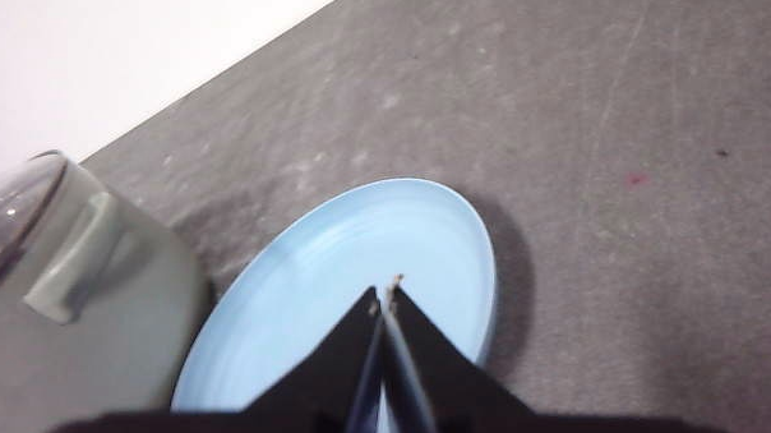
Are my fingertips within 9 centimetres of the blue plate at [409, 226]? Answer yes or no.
no
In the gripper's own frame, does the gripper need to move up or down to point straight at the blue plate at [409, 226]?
down
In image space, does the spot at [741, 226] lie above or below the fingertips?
above
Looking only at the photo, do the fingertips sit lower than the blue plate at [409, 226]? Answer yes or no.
yes
